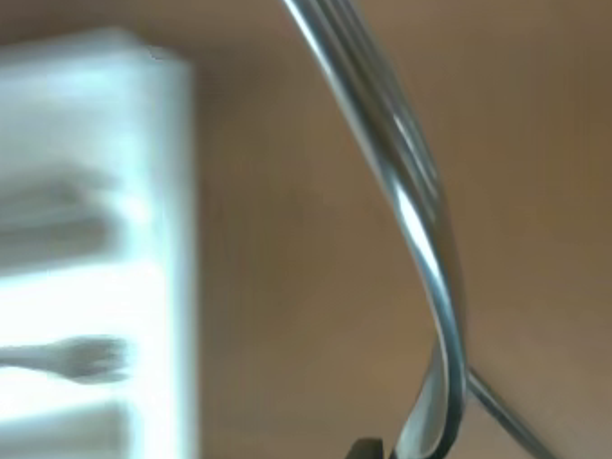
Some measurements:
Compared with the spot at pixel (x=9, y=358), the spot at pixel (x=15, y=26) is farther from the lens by 66 millimeters.
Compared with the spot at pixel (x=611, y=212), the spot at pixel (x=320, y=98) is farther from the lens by 52 millimeters.
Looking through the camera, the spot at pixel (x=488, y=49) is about 363 millimeters away.
